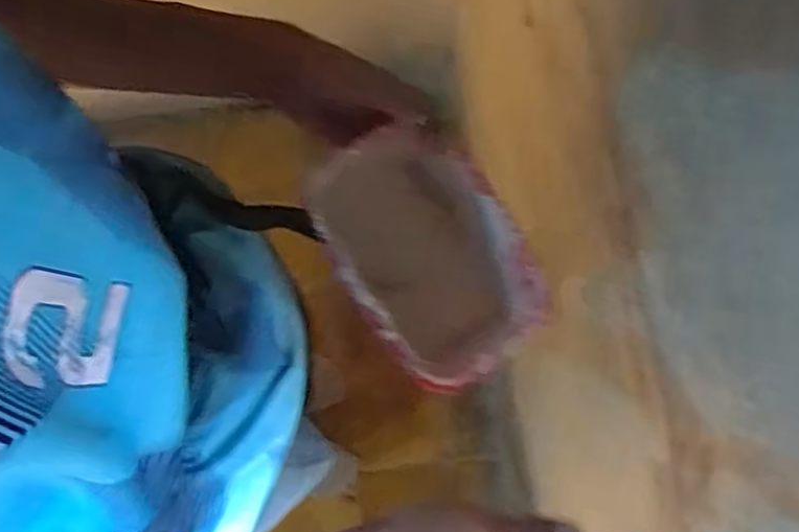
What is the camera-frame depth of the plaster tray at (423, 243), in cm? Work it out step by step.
Opposite edges: (353, 143), (496, 367)
Actual span across the view ≈ 16.8 cm
Span in the image = √((496 - 353)² + (367 - 143)²) = 266 px
Focal length ≈ 740 px
Depth = focal length × actual span / span in the image = 740 × 16.8 / 266 = 46.7 cm
